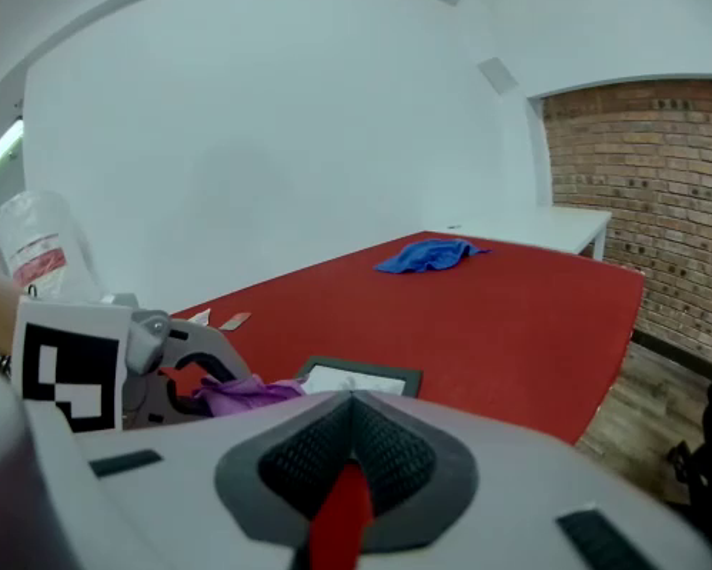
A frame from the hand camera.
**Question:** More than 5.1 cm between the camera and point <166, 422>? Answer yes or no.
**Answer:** Yes

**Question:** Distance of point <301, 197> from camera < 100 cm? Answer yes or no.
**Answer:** Yes

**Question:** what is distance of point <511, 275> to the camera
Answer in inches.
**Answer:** 16.2

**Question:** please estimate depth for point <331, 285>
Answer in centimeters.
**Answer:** 56.7

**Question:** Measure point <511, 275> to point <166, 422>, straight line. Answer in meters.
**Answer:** 0.579

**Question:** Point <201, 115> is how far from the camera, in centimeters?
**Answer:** 49.7

